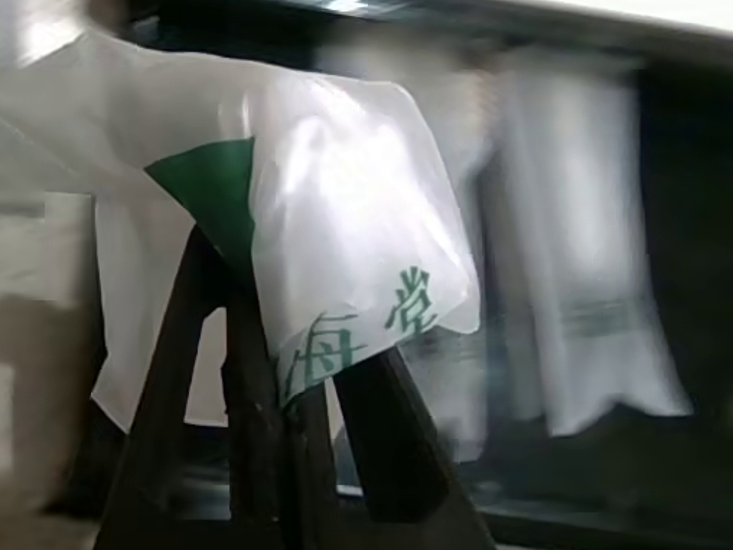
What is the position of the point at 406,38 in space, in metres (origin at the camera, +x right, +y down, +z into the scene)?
(0.009, -0.059, 0.236)

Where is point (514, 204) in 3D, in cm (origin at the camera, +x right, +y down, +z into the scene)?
(4.0, -2.0, 27.5)

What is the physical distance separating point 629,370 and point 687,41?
0.314 ft

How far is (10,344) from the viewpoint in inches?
9.80

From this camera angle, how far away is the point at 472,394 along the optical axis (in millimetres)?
276

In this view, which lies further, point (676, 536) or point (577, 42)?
point (676, 536)

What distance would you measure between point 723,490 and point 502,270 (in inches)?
3.47

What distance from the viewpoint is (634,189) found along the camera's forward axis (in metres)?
0.283

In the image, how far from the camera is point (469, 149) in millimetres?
264

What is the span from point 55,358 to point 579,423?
15.1 centimetres

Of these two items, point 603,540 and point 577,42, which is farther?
point 603,540

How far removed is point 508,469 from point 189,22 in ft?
0.500

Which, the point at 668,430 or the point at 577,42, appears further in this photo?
the point at 668,430

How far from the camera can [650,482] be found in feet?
0.930

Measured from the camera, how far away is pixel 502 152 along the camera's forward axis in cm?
26.9

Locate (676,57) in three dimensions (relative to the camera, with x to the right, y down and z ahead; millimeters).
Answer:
(70, -51, 234)

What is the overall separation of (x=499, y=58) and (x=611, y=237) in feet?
0.205

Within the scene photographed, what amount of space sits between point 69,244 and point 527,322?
0.433 ft

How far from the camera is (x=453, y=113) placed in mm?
256

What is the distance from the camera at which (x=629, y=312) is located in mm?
283

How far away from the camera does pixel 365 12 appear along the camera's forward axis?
0.216 meters
